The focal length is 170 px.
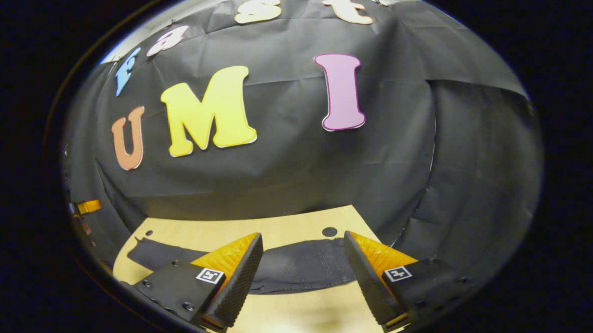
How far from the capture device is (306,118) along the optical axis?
1.683ft

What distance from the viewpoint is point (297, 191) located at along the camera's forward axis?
24.05 inches

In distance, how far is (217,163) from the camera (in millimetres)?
524

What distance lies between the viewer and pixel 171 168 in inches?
19.81

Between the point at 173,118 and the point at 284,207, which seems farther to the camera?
the point at 284,207

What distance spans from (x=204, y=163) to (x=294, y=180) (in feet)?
1.118

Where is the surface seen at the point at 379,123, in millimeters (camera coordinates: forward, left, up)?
(548, -322, 191)

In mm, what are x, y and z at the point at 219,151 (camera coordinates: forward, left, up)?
(512, 270, 58)

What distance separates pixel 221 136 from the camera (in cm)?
48.9

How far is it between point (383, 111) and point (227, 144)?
59.0 cm

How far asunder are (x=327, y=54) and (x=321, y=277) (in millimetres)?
769

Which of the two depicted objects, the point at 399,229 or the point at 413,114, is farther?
the point at 399,229

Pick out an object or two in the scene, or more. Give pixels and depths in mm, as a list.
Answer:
- black cloth wall (290, 170): 575 mm

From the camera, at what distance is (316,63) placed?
1.439 ft

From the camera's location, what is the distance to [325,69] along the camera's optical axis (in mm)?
451

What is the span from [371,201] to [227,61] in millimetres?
889

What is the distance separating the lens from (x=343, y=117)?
0.524m
